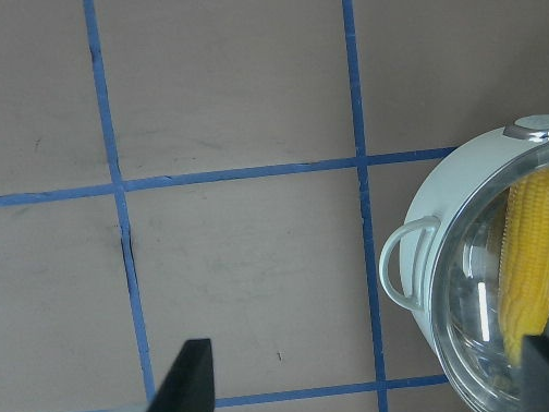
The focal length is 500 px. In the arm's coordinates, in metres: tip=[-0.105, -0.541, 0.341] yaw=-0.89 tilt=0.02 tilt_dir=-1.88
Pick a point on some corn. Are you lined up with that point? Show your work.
Corn: pixel (541, 198)
Spot straight below the gripper: (331, 182)
Gap right in the picture ≈ 0.169 m
Gap up in the picture ≈ 0.000 m
Picture right, in the arm's axes = (cos(yaw), sin(yaw)) = (cos(-0.89), sin(-0.89)) = (0.629, -0.777)
Picture up, in the arm's axes = (-sin(yaw), cos(yaw)) = (0.777, 0.629)
Move = gap right × picture right + gap up × picture up = 0.169 × (0.629, -0.777) + 0.000 × (0.777, 0.629) = (0.106, -0.131) m
New position = tip + move = (-0.105, -0.541) + (0.106, -0.131) = (0.001, -0.672) m
Distance to move = √(0.106² + (-0.131)²) = 0.169 m
Lined up (within 0.02 m)? 0.169 ≥ 0.02, so no
